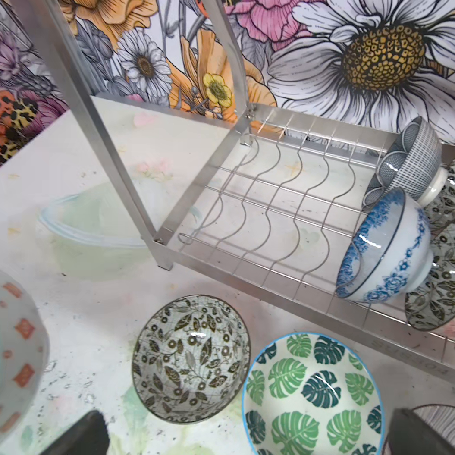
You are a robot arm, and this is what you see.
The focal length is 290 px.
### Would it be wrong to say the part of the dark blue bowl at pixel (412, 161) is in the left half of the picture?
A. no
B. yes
B

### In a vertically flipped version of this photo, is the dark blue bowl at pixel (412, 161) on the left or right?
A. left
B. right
B

